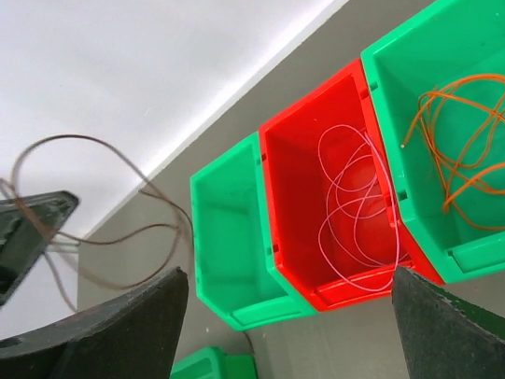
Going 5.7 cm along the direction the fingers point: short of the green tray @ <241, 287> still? yes
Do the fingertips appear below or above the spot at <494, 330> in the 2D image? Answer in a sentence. The fingertips appear above the spot at <494, 330> in the 2D image.
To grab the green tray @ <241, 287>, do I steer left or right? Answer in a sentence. That's left.
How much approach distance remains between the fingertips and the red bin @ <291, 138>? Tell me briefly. Approx. 22.1 cm.
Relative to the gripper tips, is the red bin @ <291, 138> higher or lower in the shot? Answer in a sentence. In the shot, the red bin @ <291, 138> appears higher than the gripper tips.
